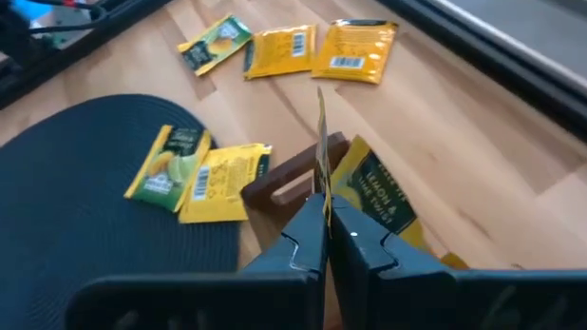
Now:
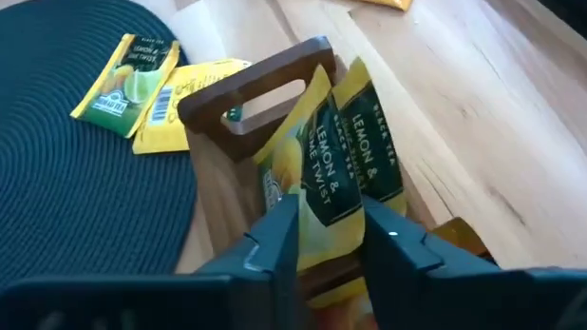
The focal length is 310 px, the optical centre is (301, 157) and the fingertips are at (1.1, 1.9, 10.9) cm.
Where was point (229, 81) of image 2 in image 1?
[277, 171]
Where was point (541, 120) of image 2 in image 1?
[489, 156]
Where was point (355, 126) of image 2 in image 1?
[370, 181]
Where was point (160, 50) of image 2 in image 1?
[194, 138]
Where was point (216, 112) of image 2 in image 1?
[267, 193]
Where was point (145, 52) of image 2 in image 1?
[182, 140]
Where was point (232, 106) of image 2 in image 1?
[278, 187]
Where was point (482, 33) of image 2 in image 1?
[439, 97]
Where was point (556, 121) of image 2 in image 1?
[499, 155]
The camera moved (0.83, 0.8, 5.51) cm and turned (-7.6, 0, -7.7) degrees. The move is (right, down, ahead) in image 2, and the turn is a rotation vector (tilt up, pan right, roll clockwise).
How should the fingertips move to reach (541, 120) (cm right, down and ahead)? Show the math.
Match in image 1: (489, 156)
Lens distortion: small
Without the rotation = (489, 156) rotated by (7.6, 0, 7.7) degrees = (491, 140)
Shift in x = 491 - 541 = -50 px
Pixels from centre = 491 - 301 = 190 px
Depth = (focal length × move right - pixels from centre × move ahead) / shift = (310 × 0.83 - 190 × 5.51) / (-50) = (257.3 - 1046.9) / (-50) = -789.6 / (-50) = 15.8 cm
Right of the camera ≈ 12.4 cm
Down from the camera ≈ -2.0 cm
Offset = (right, down, depth) - fingertips = (12.4, -2.0, 15.8) - (1.1, 1.9, 10.9) = (11.3, -3.9, 4.9) cm
Between the fingers? no
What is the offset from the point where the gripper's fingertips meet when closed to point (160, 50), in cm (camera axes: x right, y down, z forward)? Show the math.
Match in image 1: (194, 138)
Lens distortion: small
Without the rotation = (194, 138) rotated by (7.6, 0, 7.7) degrees = (198, 82)
Shift in x = 198 - 160 = 38 px
Pixels from centre = 198 - 301 = -103 px
Depth = (focal length × move right - pixels from centre × move ahead) / shift = (310 × 0.83 - (-103) × 5.51) / 38 = (257.3 - (-567.53)) / 38 = 824.83 / 38 = 21.7 cm
Right of the camera ≈ -10.0 cm
Down from the camera ≈ -7.6 cm
Offset = (right, down, depth) - fingertips = (-10.0, -7.6, 21.7) - (1.1, 1.9, 10.9) = (-11.1, -9.5, 10.8) cm
Between the fingers? no
